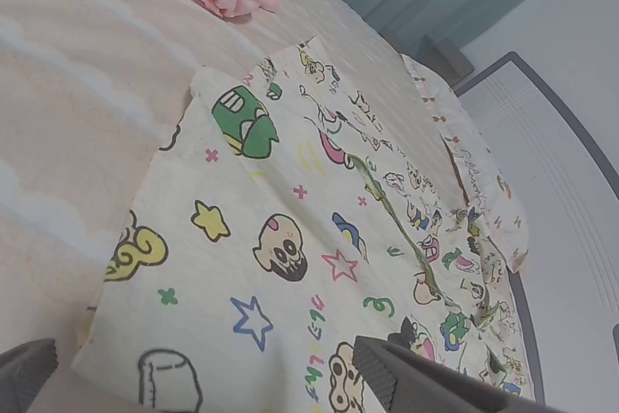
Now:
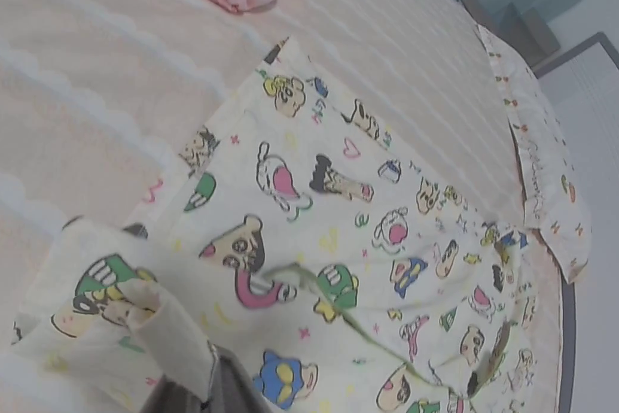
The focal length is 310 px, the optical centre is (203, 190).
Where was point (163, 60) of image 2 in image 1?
[165, 49]
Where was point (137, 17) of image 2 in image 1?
[131, 5]
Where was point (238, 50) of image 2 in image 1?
[232, 54]
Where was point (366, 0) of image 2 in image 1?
[317, 26]
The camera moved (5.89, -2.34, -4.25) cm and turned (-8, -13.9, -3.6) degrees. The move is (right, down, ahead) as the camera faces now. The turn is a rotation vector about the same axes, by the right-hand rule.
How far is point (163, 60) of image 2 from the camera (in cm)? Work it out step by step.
Match in image 1: (165, 49)
Lens distortion: too large to triangulate
Depth by eye ≈ 22.8 cm
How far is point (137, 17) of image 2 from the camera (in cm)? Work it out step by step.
Match in image 1: (131, 5)
Lens distortion: too large to triangulate
Depth by eye ≈ 23.5 cm
